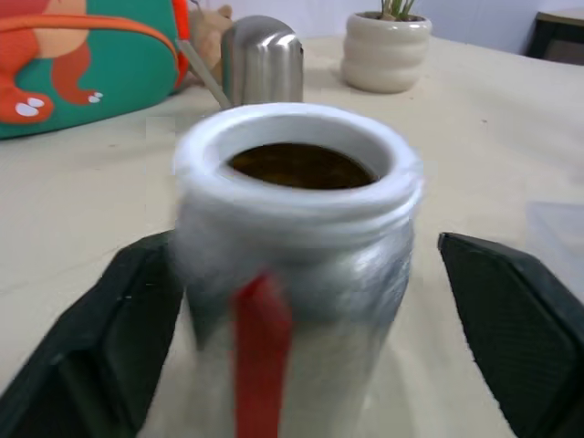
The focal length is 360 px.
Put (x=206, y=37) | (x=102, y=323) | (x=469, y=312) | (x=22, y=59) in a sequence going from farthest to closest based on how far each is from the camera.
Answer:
(x=206, y=37) > (x=22, y=59) > (x=469, y=312) > (x=102, y=323)

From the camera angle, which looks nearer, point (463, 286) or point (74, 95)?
point (463, 286)

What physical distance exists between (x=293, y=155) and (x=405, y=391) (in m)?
0.09

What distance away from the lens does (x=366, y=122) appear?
3.25 inches

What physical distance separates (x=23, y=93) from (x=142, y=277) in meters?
0.30

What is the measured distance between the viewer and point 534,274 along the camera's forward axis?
68mm

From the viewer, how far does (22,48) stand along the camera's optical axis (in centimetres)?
26.9

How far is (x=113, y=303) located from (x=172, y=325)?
2.1 centimetres

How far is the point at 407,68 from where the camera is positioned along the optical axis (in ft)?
1.49

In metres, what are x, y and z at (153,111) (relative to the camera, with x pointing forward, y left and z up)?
(0.361, 0.138, 0.109)

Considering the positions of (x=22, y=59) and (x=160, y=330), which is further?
(x=22, y=59)

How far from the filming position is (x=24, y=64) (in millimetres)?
274

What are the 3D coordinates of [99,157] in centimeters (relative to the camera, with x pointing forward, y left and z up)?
(28.1, 15.0, 4.9)

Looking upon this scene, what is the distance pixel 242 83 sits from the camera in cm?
32.3

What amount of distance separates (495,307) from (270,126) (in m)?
0.06

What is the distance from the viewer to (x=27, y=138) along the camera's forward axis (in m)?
0.30

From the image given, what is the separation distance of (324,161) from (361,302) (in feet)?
0.11

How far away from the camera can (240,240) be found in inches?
2.45

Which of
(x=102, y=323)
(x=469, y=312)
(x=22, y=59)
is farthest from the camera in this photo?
(x=22, y=59)

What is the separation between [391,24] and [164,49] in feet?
0.86

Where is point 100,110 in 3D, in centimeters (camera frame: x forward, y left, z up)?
(33.3, 17.6, 10.1)

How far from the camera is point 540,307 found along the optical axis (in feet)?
0.20

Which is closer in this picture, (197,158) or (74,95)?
(197,158)
